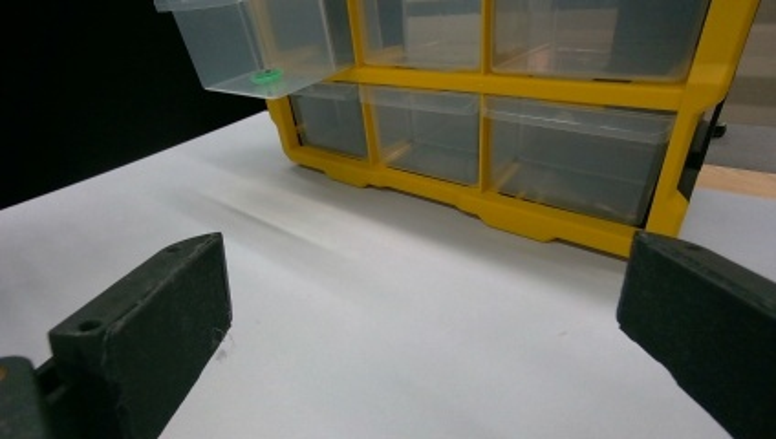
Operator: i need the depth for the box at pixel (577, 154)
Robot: 27.1 cm
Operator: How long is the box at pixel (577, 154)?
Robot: 11.0 cm
